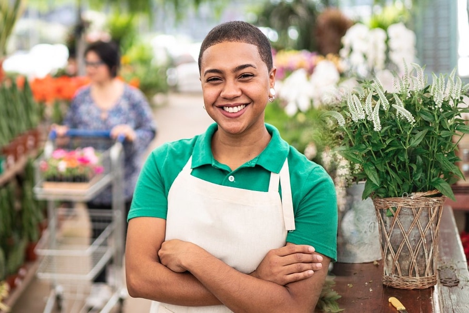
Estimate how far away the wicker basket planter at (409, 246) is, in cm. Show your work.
Edge pixels: (409, 194), (409, 289)
Actual span ≈ 23.1 cm
Apparent span = 289 - 194 = 95 px
Focal length ≈ 620 px
Depth = focal length × actual span / apparent span = 620 × 23.1 / 95 = 150.8 cm
